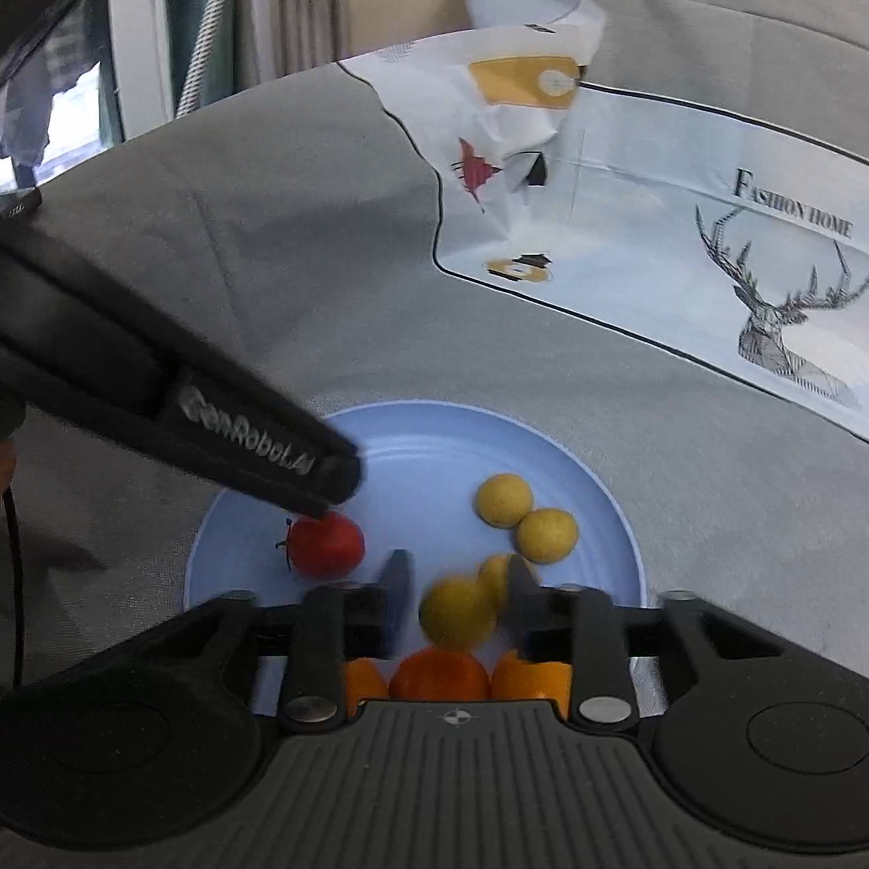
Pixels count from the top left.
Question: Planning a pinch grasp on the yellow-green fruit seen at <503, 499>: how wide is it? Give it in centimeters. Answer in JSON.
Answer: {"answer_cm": 2.7}

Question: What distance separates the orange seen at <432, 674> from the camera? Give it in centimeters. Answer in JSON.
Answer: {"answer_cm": 16.0}

